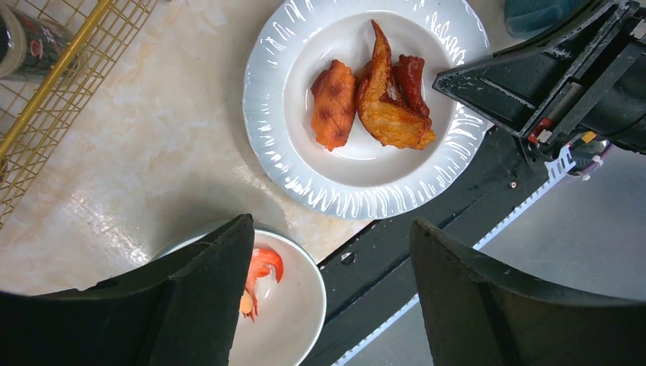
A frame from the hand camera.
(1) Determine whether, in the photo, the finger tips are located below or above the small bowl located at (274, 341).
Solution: above
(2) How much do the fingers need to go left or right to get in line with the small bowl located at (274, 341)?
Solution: left 0.050 meters
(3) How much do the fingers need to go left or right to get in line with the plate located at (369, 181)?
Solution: right 0.038 meters
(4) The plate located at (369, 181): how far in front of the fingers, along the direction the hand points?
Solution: roughly 0.120 meters
